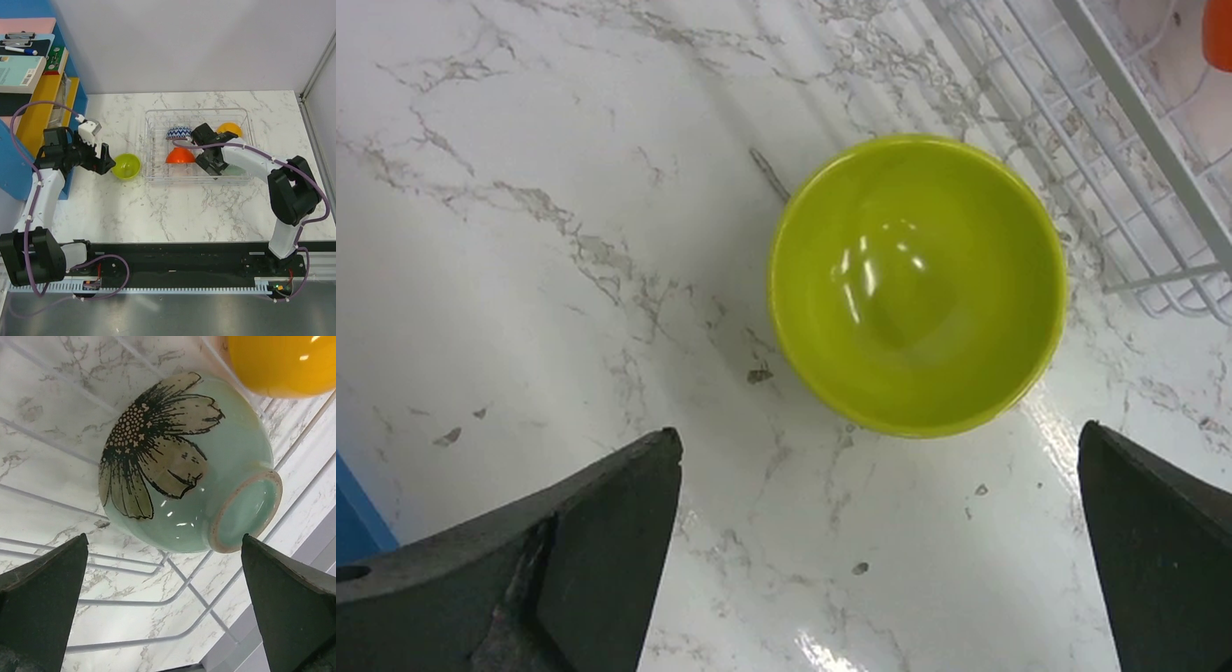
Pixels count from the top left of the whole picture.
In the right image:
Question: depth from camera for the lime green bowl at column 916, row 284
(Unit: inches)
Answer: 11.6

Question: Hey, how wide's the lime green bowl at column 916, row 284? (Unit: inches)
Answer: 4.3

